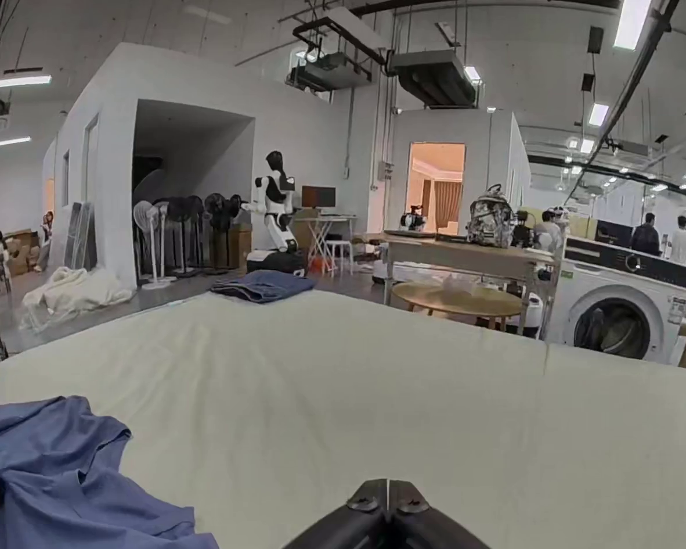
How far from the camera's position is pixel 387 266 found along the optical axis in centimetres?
186.3

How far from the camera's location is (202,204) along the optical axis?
15.968 feet

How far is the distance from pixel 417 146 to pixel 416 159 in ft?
0.920

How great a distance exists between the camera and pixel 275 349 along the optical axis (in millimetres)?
645

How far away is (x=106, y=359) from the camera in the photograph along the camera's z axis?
556 millimetres

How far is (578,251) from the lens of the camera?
3.622 feet

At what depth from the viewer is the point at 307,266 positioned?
4.324 m

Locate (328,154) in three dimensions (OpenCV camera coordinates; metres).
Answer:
(-0.327, -2.348, 6.288)

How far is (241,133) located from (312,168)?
148.9 cm

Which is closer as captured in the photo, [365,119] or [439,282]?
[439,282]

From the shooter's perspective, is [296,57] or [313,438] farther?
[296,57]

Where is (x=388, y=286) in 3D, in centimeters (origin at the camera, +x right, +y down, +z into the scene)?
(26.4, 6.5, 191.5)

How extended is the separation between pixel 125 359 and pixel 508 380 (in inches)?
29.76

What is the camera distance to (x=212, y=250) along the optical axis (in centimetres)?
490.6

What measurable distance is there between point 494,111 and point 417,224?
12.254 ft

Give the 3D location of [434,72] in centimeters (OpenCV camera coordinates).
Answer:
(136.2, -339.7, 473.7)

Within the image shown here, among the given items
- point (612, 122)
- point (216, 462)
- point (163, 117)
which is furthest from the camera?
point (612, 122)

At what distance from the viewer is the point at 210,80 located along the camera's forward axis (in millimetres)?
4157

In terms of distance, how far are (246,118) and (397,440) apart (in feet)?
18.200

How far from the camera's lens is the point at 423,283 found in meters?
2.045

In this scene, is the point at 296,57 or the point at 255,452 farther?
the point at 296,57

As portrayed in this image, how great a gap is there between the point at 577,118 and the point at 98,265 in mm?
9785

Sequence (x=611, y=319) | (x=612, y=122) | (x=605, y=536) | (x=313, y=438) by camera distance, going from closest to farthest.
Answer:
(x=605, y=536)
(x=313, y=438)
(x=611, y=319)
(x=612, y=122)
